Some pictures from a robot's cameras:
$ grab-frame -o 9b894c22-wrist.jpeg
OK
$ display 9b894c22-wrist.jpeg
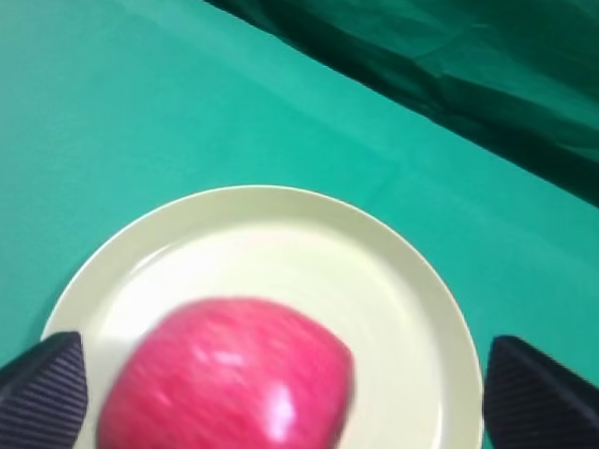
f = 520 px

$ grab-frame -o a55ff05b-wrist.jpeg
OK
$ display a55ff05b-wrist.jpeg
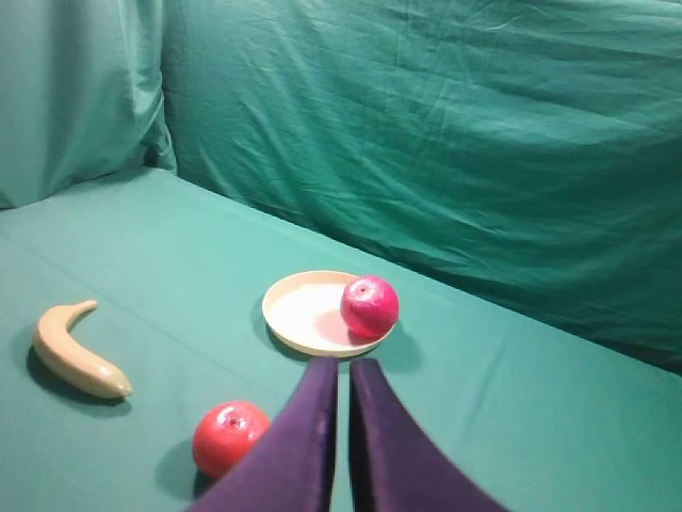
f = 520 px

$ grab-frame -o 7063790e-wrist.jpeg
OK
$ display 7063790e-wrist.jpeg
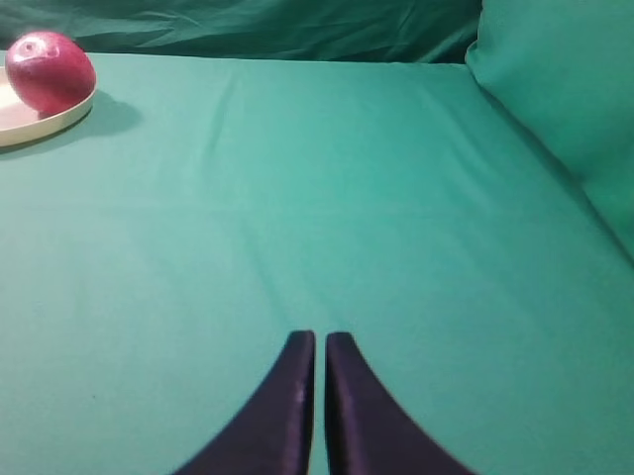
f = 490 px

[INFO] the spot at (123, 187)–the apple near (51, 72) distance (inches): 6.1
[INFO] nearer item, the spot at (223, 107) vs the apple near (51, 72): apple near (51, 72)
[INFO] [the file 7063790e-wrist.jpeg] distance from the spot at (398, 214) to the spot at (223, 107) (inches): 10.2
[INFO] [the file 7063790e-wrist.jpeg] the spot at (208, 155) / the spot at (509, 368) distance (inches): 12.5
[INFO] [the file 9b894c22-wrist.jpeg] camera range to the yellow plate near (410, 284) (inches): 10.0
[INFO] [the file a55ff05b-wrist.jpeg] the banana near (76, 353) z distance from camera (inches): 23.1
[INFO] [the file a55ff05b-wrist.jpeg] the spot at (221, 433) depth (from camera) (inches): 19.1
